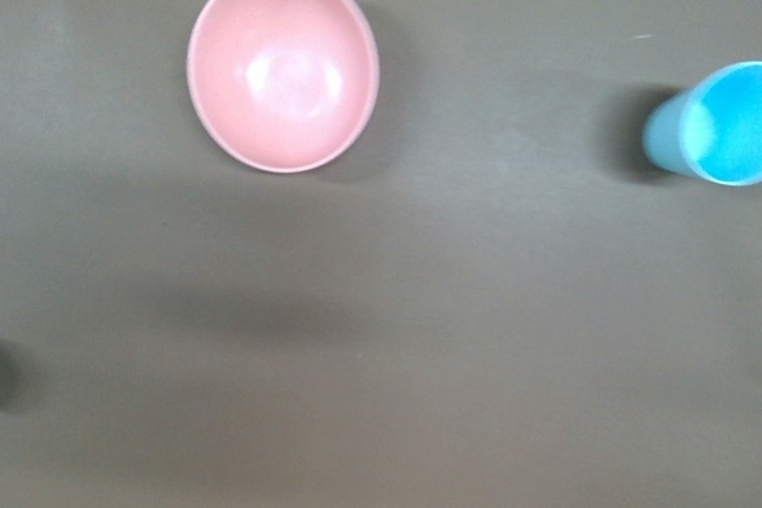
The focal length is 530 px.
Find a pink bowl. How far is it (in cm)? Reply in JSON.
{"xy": [282, 72], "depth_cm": 40.6}
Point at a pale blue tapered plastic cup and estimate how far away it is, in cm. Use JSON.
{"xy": [731, 131], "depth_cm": 39.5}
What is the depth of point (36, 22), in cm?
41.7
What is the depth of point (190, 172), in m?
0.444
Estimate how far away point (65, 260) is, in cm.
47.0
